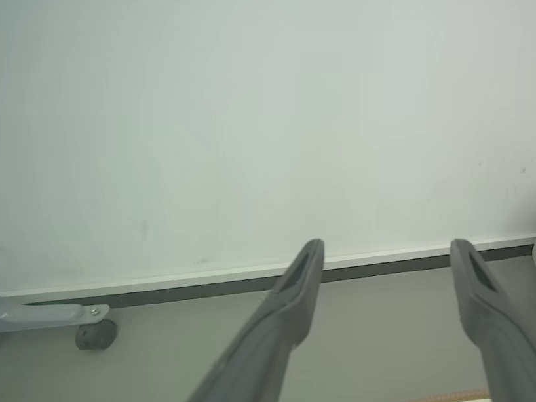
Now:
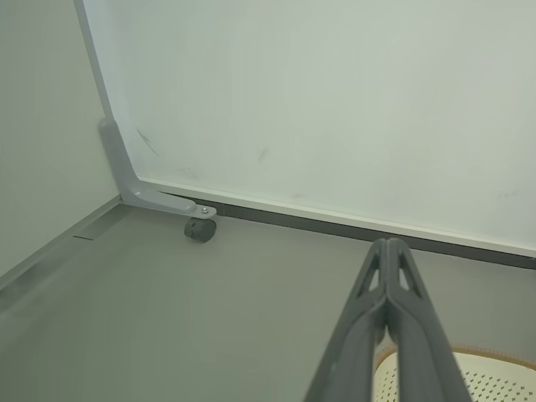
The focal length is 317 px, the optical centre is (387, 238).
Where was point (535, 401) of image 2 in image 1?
out of view
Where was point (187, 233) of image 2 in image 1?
[80, 344]
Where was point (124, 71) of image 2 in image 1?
out of view
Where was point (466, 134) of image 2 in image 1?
[370, 145]
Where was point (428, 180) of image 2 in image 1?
[346, 204]
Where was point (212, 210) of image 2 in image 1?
[104, 308]
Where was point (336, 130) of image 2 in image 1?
[220, 178]
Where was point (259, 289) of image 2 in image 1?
[182, 388]
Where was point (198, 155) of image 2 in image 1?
[66, 249]
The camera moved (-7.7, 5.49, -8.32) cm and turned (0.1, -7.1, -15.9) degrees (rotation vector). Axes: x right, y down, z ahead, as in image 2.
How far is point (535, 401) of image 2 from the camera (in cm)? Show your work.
In image 1: out of view, so can't triangulate
Estimated depth ≈ 47.7 cm
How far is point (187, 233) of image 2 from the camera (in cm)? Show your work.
In image 1: (80, 344)
Lens distortion: too large to triangulate
Estimated depth ≈ 67.5 cm
